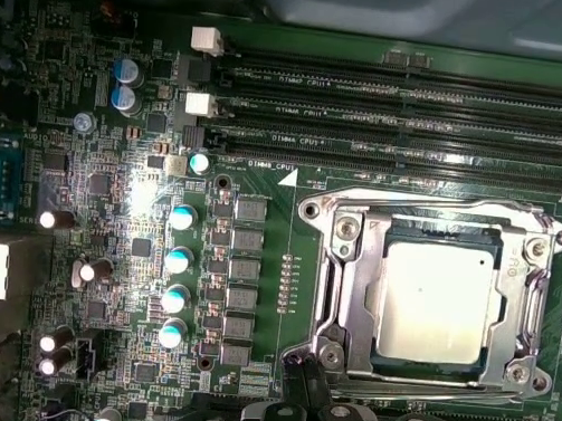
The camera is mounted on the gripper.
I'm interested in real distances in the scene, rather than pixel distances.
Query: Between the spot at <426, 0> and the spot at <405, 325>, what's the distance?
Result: 10.8 cm.
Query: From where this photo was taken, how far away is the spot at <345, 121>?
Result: 16.0 cm.
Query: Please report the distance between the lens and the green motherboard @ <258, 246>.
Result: 15.4 cm.
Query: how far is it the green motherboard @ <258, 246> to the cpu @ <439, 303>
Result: 6.8 cm.
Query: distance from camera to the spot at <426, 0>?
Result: 14.0 cm.
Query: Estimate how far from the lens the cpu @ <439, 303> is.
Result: 15.7 cm.
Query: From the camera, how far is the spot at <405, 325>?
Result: 15.7 cm.
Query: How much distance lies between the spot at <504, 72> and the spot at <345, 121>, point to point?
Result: 6.0 cm.
